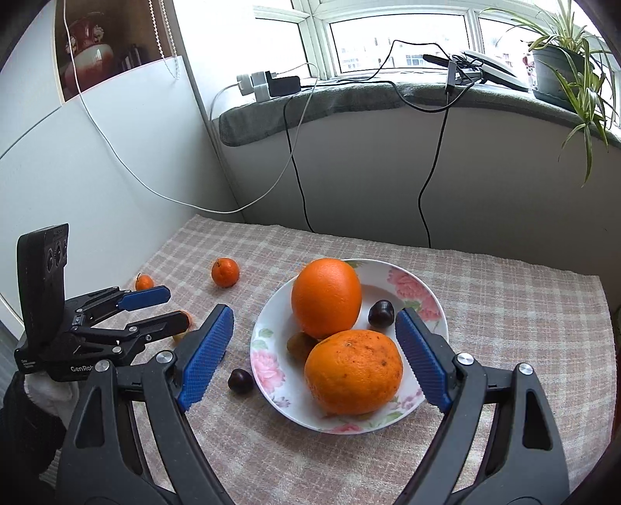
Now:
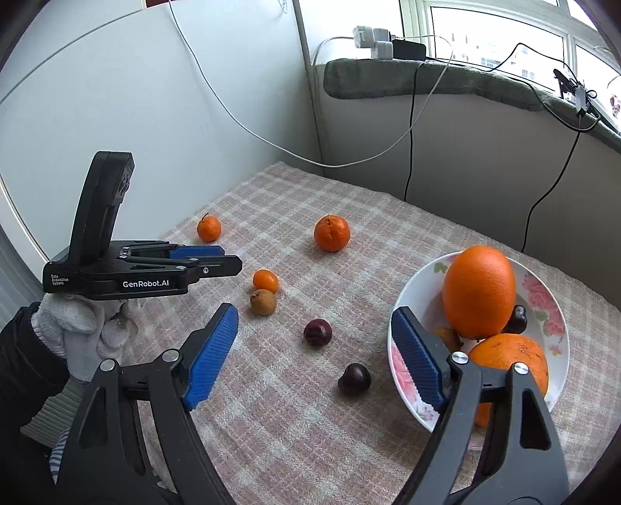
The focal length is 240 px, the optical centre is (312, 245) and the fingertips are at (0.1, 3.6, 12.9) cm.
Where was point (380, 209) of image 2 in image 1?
[267, 242]
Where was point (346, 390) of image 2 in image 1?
[235, 390]
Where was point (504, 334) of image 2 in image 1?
[344, 331]
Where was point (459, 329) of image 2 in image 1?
[308, 333]
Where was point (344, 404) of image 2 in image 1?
[237, 401]
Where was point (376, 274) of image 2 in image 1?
[259, 298]
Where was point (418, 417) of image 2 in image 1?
[274, 404]
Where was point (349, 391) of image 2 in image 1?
[236, 390]
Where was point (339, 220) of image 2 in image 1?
[226, 261]
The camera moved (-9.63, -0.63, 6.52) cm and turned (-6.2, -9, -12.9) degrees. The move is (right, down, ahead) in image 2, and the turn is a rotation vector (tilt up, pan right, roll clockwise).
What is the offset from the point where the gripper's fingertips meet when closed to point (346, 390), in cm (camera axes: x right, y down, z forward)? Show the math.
In image 1: (235, 390)
Lens distortion: too large to triangulate
Estimated depth ≈ 15.2 cm
Right of the camera ≈ 2.5 cm
Down from the camera ≈ 10.7 cm
Offset = (right, down, depth) - fingertips = (2.5, 10.7, 15.2) - (0.1, 3.6, 12.9) = (2.4, 7.1, 2.3) cm
Between the fingers? no
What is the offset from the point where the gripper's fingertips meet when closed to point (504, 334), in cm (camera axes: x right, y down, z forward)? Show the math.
In image 1: (344, 331)
Lens distortion: too large to triangulate
Estimated depth ≈ 11.9 cm
Right of the camera ≈ 13.5 cm
Down from the camera ≈ 6.2 cm
Offset = (right, down, depth) - fingertips = (13.5, 6.2, 11.9) - (0.1, 3.6, 12.9) = (13.4, 2.6, -1.0) cm
Between the fingers? no
